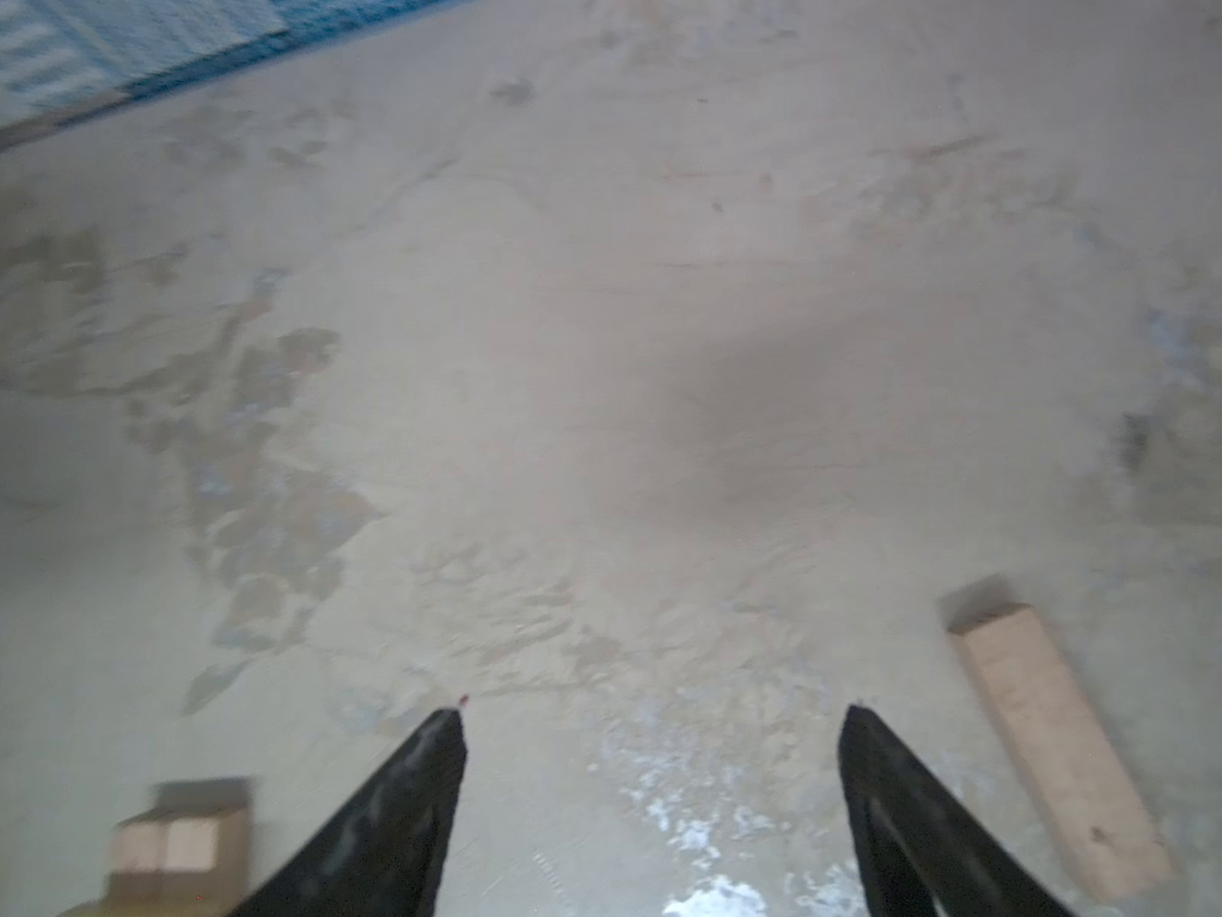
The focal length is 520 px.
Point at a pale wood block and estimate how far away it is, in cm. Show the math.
Pixel: (1091, 804)
Edge pixels: (1023, 774), (1104, 733)
Span in pixels = √((1104 - 1023)² + (774 - 733)²) = 91 px
Actual span ≈ 2.6 cm
Depth = focal length · actual span / span in pixels = 520 · 2.6 / 91 = 14.9 cm
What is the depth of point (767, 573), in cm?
19.8
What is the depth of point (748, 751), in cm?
18.5
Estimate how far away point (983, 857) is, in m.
0.063
